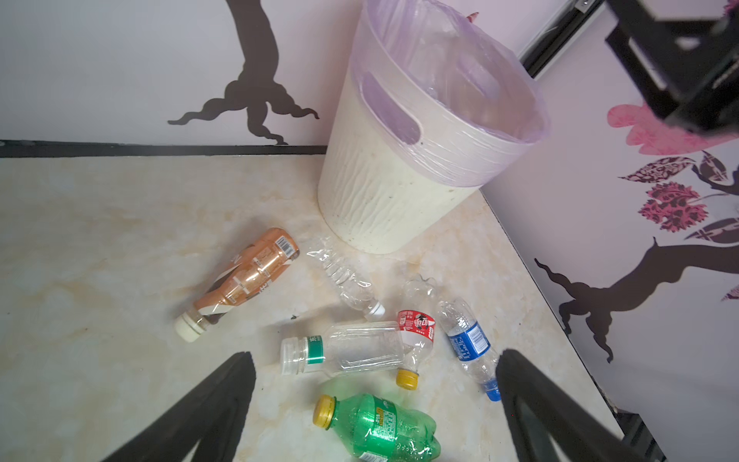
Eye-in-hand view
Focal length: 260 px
Looking at a transparency of this image from the side where it reads correctly, is the brown-labelled bottle @ (247,280) to the right or left?
Answer:
left
After giving the photo a quarter turn to the left, is the gripper above or below the brown-labelled bottle @ (247,280)?
Answer:
above
